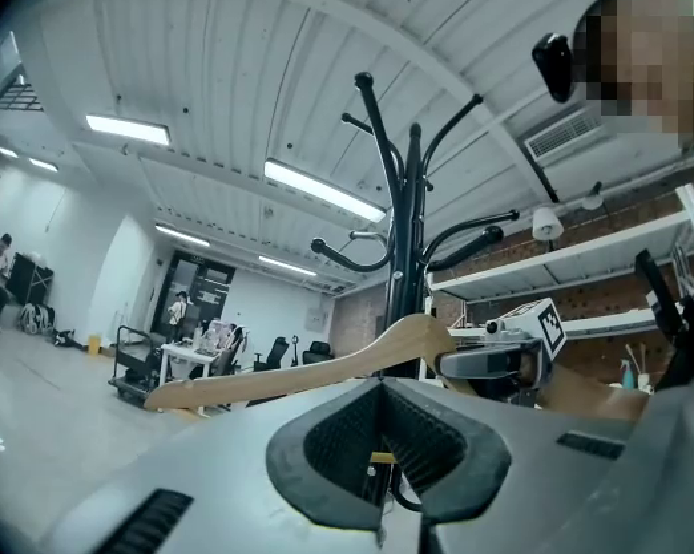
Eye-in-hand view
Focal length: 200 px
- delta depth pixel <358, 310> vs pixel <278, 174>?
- 8.9 feet
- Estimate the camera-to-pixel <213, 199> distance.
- 9.5 feet
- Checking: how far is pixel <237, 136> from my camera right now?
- 5.6 feet
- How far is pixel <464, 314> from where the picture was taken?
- 6.3 feet
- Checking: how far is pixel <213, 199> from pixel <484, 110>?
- 11.8 feet
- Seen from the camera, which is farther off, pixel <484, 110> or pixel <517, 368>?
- pixel <484, 110>
